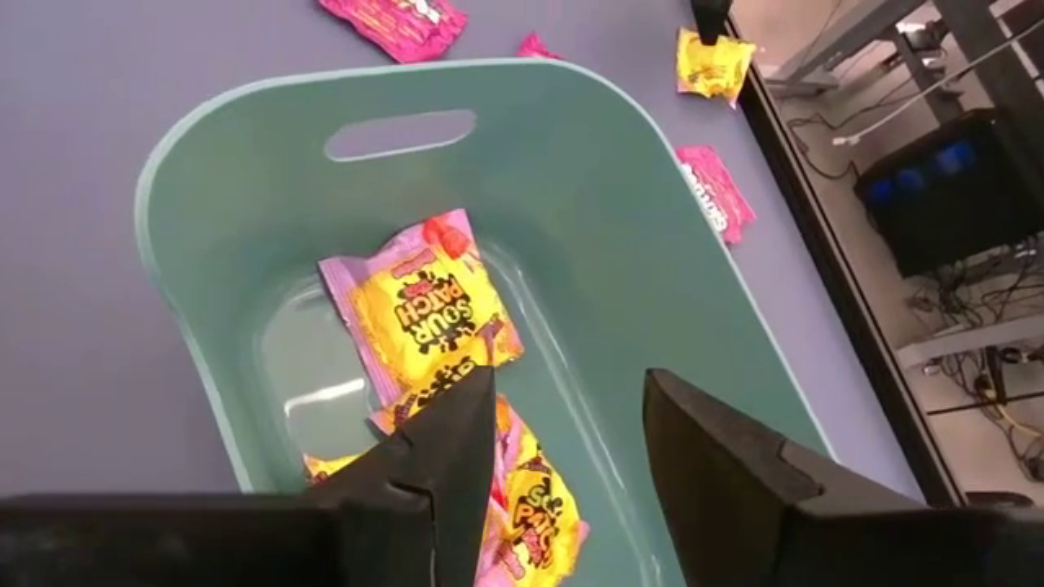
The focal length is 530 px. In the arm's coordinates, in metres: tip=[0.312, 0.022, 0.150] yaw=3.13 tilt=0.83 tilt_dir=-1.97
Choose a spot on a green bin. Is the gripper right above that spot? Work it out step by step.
Green bin: pixel (617, 282)
Where the gripper would land: (418, 455)
Gap right in the image ≈ 0.080 m
Gap up in the image ≈ 0.080 m
Image right, in the arm's axes = (cos(yaw), sin(yaw)) = (cos(3.13), sin(3.13)) = (-1.000, 0.012)
Image up, in the arm's axes = (-sin(yaw), cos(yaw)) = (-0.012, -1.000)
Move = gap right × image right + gap up × image up = 0.080 × (-1.000, 0.012) + 0.080 × (-0.012, -1.000) = (-0.081, -0.079) m
Goal = tip + move = (0.312, 0.022) + (-0.081, -0.079) = (0.231, -0.057) m
Length of the move = √((-0.081)² + (-0.079)²) = 0.113 m
Lined up (within 0.02 m)? 0.113 ≥ 0.02, so no
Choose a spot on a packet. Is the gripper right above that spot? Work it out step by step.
Packet: pixel (712, 66)
Where the gripper would land: (418, 455)
Gap right in the image ≈ 0.219 m
Gap up in the image ≈ 0.324 m
Image right, in the arm's axes = (cos(yaw), sin(yaw)) = (cos(3.13), sin(3.13)) = (-1.000, 0.012)
Image up, in the arm's axes = (-sin(yaw), cos(yaw)) = (-0.012, -1.000)
Move = gap right × image right + gap up × image up = 0.219 × (-1.000, 0.012) + 0.324 × (-0.012, -1.000) = (-0.223, -0.321) m
Goal = tip + move = (0.312, 0.022) + (-0.223, -0.321) = (0.089, -0.299) m
Length of the move = √((-0.223)² + (-0.321)²) = 0.391 m
Lined up (within 0.02 m)? 0.391 ≥ 0.02, so no
